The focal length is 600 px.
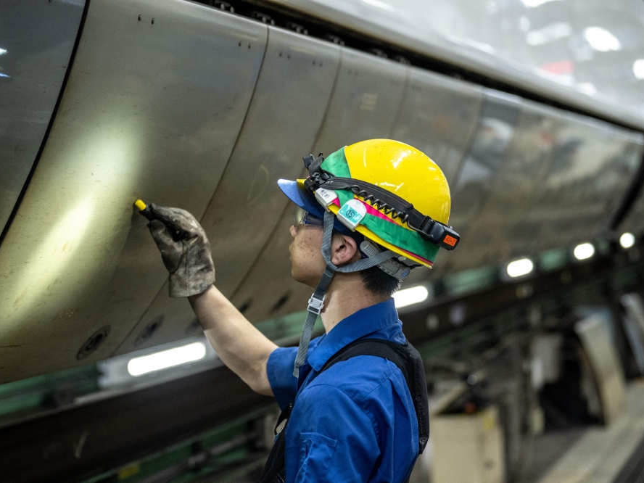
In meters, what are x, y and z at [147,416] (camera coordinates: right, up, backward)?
(-0.70, -0.70, -2.43)

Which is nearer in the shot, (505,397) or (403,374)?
(403,374)

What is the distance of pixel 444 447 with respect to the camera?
423 centimetres

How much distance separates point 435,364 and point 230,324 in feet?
10.7

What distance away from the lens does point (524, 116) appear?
312 cm

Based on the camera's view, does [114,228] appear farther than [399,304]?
No

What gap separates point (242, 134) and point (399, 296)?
234 centimetres

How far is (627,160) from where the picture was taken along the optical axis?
16.2ft

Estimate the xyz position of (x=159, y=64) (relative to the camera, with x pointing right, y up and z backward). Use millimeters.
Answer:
(-362, 393, -1342)

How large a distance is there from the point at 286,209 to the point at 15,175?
0.96m

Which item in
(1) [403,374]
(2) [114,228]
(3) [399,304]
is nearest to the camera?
(1) [403,374]

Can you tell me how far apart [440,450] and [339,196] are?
3487mm

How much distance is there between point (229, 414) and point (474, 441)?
200 cm

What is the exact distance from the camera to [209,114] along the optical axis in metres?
1.52

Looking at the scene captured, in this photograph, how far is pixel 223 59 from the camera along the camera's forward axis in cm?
147

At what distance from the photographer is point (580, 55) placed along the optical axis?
14.5 ft

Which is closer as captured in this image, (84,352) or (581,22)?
(84,352)

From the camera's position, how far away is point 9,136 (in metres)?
1.17

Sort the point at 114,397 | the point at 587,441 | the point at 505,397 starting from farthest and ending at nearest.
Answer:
1. the point at 587,441
2. the point at 505,397
3. the point at 114,397

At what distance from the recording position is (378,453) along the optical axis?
3.42 ft

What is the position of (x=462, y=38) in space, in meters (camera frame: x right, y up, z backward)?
(0.63, 0.91, -2.70)

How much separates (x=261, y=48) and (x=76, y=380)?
1567 millimetres

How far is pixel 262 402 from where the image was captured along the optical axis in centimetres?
303
